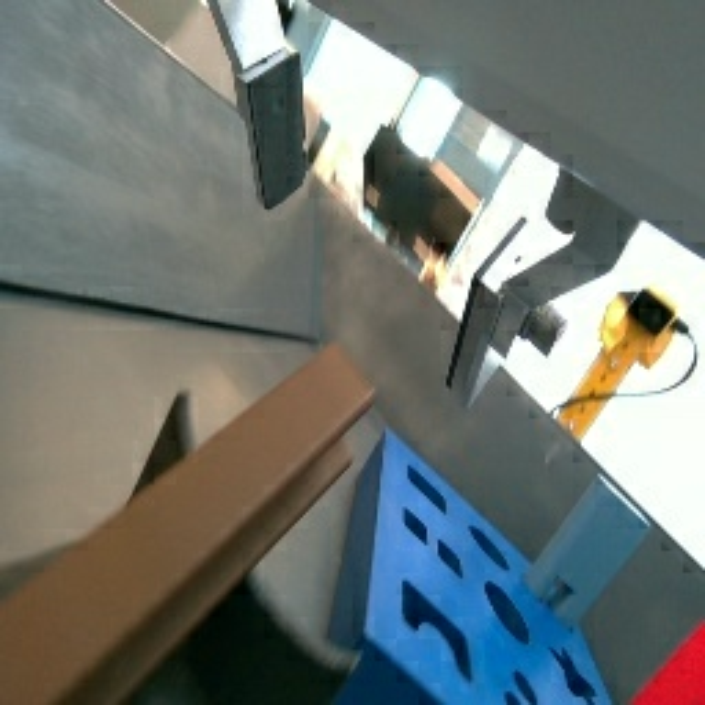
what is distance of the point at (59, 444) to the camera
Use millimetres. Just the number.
238
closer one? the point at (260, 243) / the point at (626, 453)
point at (260, 243)
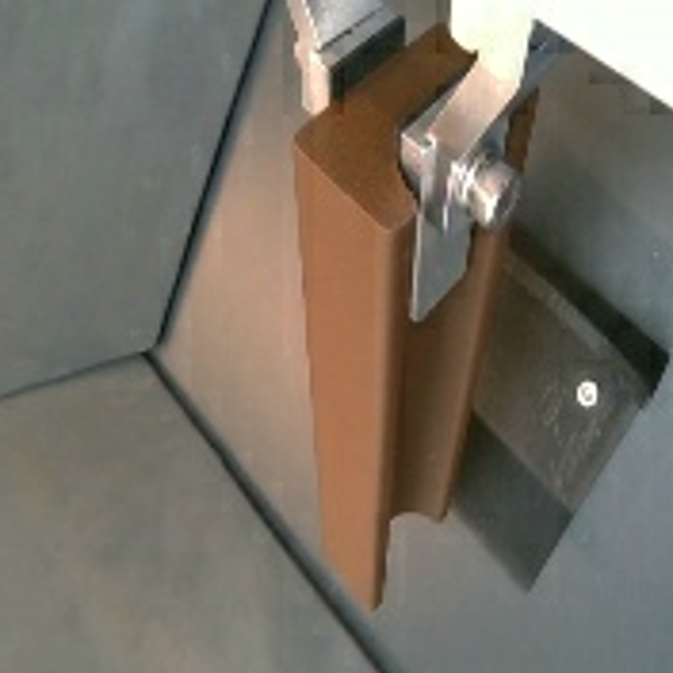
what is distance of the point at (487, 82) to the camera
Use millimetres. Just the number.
112
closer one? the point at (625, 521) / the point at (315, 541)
point at (625, 521)
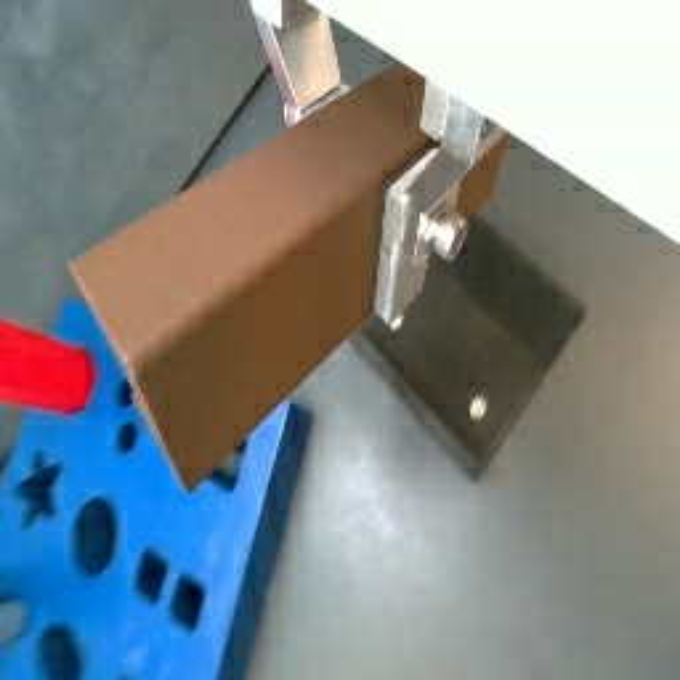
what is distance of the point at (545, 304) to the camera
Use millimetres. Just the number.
267
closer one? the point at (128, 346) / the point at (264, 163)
point at (128, 346)
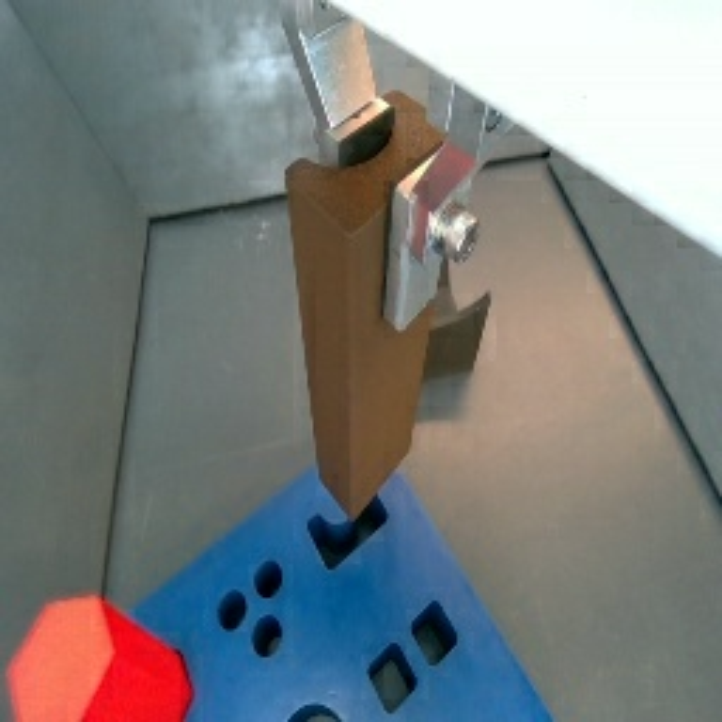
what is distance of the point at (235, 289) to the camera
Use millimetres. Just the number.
477
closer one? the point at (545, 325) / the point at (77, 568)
point at (77, 568)
